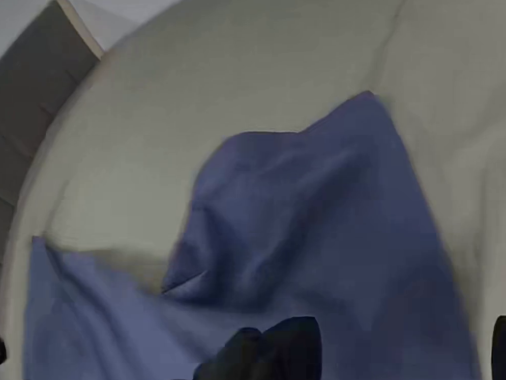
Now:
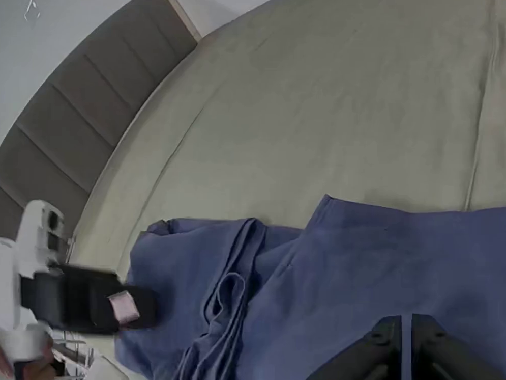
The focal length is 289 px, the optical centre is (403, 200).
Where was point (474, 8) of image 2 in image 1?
[339, 80]
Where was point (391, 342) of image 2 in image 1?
on the gripper
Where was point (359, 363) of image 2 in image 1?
on the gripper
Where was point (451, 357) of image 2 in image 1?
on the gripper
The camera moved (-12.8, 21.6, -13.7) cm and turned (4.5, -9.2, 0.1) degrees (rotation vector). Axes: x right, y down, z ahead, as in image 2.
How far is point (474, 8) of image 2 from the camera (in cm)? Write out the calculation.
Match in image 1: (339, 80)
Lens distortion: too large to triangulate
Estimated depth: about 38.2 cm
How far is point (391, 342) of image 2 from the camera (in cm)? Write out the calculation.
Match in image 1: it moves with the camera, so can't triangulate
Estimated depth: about 8.8 cm
